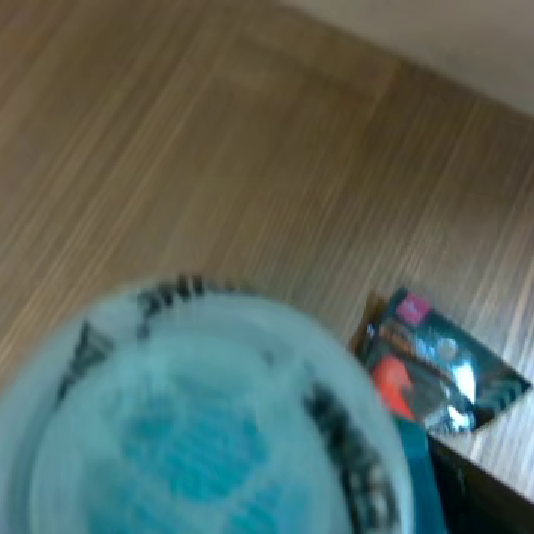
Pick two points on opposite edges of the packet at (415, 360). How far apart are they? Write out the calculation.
True size: about 8.0 cm
Opposite edges: (369, 325), (490, 419)
Apparent size = sqrt((490 - 369)^2 + (419 - 325)^2) = 153 px
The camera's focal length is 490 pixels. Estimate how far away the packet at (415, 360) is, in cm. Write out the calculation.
Depth = focal length * true size / apparent size = 490 * 8.0 / 153 = 25.6 cm
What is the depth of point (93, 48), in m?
0.306
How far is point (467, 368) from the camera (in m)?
0.261
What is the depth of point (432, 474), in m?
0.078
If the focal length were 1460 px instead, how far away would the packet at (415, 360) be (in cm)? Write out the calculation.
Depth = focal length * true size / apparent size = 1460 * 8.0 / 153 = 76.3 cm
